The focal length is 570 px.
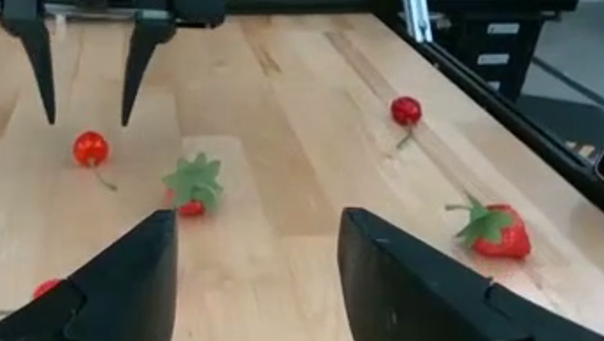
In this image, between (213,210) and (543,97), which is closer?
(213,210)

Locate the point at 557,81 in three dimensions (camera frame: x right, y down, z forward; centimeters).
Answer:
(122.8, -44.0, 299.1)

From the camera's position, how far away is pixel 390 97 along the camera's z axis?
553mm

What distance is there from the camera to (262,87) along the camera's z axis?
1.786ft

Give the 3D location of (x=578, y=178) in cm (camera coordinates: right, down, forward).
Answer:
(20.0, 0.5, 45.6)

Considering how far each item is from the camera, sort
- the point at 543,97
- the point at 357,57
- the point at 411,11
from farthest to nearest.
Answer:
the point at 543,97, the point at 411,11, the point at 357,57

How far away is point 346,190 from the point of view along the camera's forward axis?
0.413m

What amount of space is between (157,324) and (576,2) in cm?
90.6

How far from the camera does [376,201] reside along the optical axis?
0.407m

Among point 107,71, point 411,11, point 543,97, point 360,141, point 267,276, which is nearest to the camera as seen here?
point 267,276

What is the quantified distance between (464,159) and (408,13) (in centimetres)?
30.1

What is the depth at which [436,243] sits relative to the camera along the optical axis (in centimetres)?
37.5

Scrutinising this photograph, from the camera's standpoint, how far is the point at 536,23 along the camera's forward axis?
2.735 feet

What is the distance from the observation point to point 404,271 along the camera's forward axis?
8.2 centimetres

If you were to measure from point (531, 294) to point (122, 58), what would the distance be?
429 millimetres

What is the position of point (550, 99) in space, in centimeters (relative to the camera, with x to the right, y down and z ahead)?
(110.6, -32.8, 277.1)

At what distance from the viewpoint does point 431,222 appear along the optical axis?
39.2 cm

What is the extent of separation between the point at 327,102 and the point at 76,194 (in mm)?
251

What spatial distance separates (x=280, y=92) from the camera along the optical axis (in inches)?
21.27

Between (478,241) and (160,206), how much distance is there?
7.75 inches

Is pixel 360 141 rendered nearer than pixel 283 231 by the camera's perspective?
No

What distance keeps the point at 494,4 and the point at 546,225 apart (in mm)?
491
